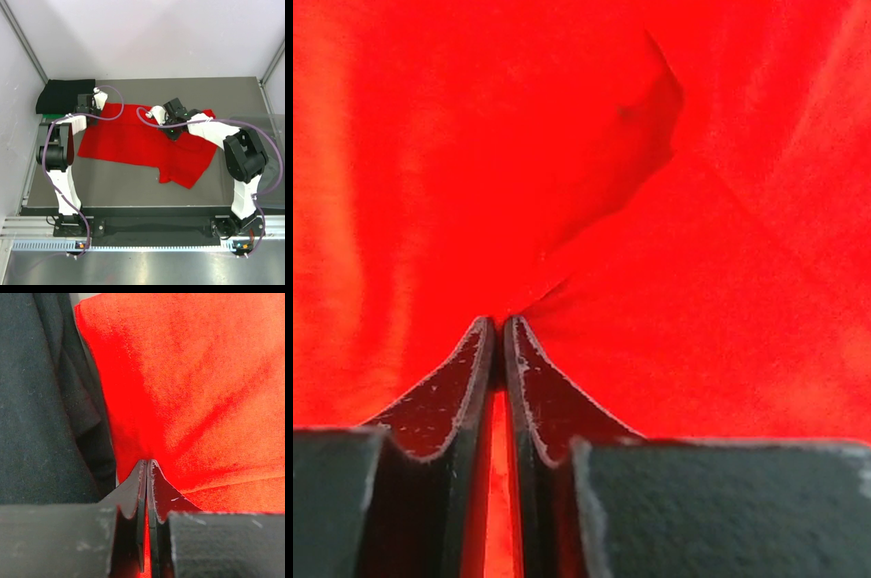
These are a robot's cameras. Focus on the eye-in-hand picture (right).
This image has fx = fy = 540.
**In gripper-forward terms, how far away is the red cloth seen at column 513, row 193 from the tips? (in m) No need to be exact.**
Approximately 0.04 metres.

